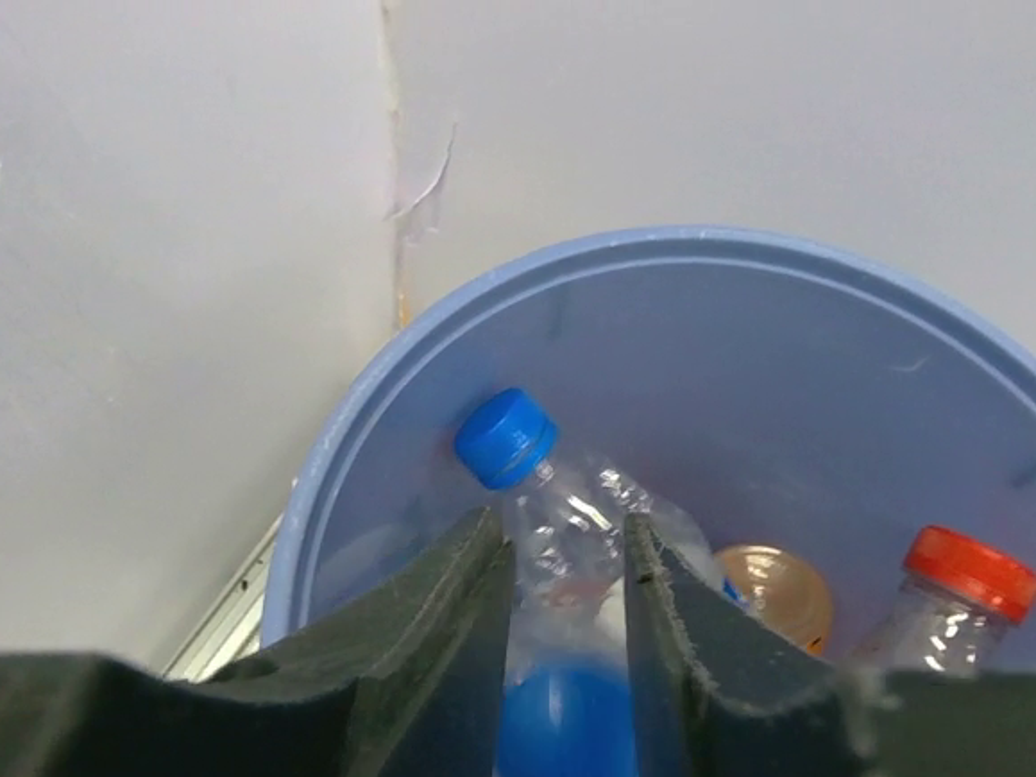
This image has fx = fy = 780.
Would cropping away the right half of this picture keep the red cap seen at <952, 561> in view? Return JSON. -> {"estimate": "no"}
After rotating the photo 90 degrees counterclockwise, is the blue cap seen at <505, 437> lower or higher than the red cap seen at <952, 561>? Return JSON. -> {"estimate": "lower"}
